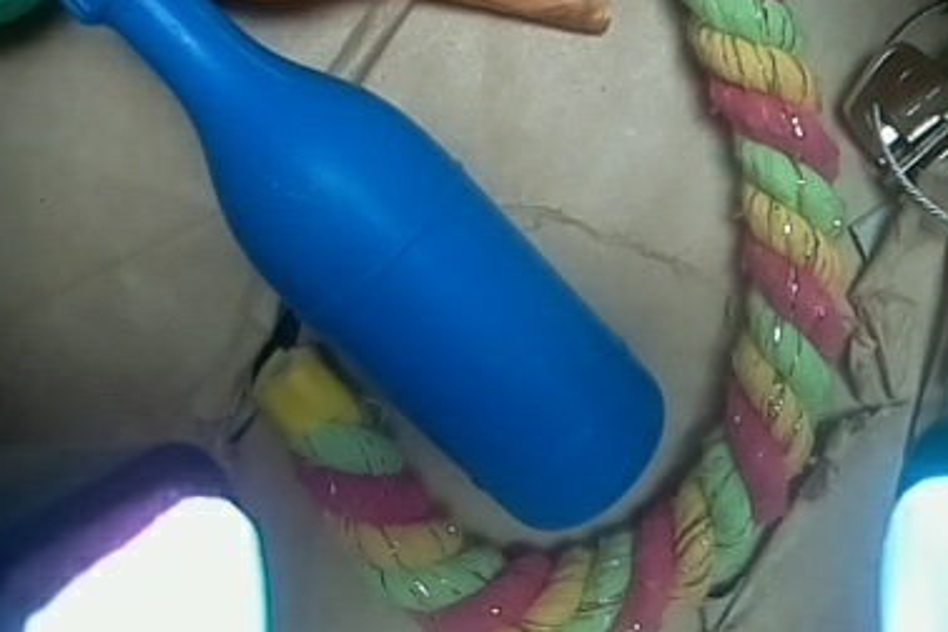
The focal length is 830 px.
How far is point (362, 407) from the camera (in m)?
0.135
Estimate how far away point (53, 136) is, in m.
0.131
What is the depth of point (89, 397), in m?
0.137
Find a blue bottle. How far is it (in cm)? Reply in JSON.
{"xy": [349, 209], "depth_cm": 11.4}
